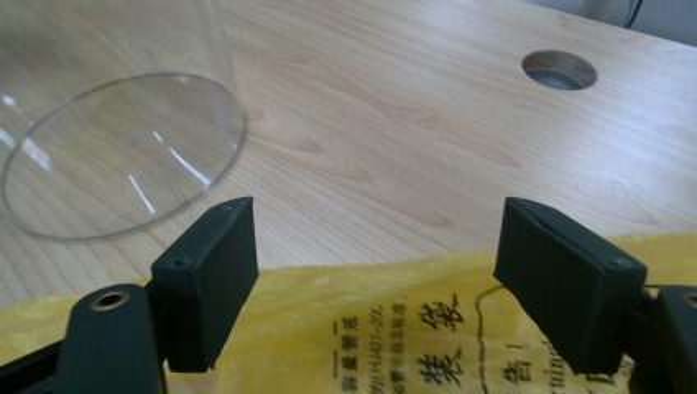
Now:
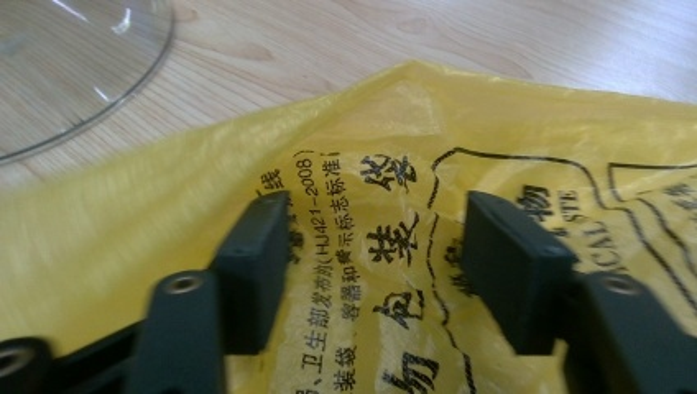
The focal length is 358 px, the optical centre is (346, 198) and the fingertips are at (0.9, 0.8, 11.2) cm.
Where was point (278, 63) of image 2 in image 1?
[326, 154]
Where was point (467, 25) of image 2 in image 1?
[470, 122]
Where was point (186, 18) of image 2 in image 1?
[255, 117]
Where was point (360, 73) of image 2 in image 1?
[388, 162]
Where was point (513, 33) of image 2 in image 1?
[506, 129]
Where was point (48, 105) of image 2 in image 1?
[162, 188]
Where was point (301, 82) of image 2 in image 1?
[345, 170]
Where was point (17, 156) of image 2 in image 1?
[143, 227]
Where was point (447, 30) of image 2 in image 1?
[455, 126]
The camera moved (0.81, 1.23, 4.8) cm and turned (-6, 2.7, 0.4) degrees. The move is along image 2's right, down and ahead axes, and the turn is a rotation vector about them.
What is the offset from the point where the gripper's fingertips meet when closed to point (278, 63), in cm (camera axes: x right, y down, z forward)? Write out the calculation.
Match in image 1: (326, 154)
Lens distortion: small
With the camera's turn undone = (326, 154) rotated by (6, -2.7, -0.4) degrees = (308, 115)
Shift in y = 115 - 63 = 52 px
Pixels from centre = 115 - 198 = -83 px
Depth = (focal length · move down - pixels from centre · move ahead) / shift = (358 · 1.23 - (-83) · 4.8) / 52 = (440.34 - (-398.4)) / 52 = 838.74 / 52 = 16.1 cm
Right of the camera = (x - centre x) · depth / focal length = (278 - 346) · 16.1 / 358 = -3.1 cm
Down from the camera = (y - centre y) · depth / focal length = (63 - 198) · 16.1 / 358 = -6.1 cm
From the fingertips = (right, down, depth) - fingertips = (-3.1, -6.1, 16.1) - (0.9, 0.8, 11.2) = (-4.0, -6.9, 4.9) cm
Between the fingers? no
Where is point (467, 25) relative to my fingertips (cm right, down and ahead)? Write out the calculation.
Match in image 1: (470, 122)
Lens distortion: small
With the camera's turn undone = (470, 122) rotated by (6, -2.7, -0.4) degrees = (454, 82)
Shift in y = 82 - 25 = 57 px
Pixels from centre = 82 - 198 = -116 px
Depth = (focal length · move down - pixels from centre · move ahead) / shift = (358 · 1.23 - (-116) · 4.8) / 57 = (440.34 - (-556.8)) / 57 = 997.14 / 57 = 17.5 cm
Right of the camera = (x - centre x) · depth / focal length = (467 - 346) · 17.5 / 358 = 5.9 cm
Down from the camera = (y - centre y) · depth / focal length = (25 - 198) · 17.5 / 358 = -8.5 cm
From the fingertips = (right, down, depth) - fingertips = (5.9, -8.5, 17.5) - (0.9, 0.8, 11.2) = (5.0, -9.3, 6.3) cm
Between the fingers? no
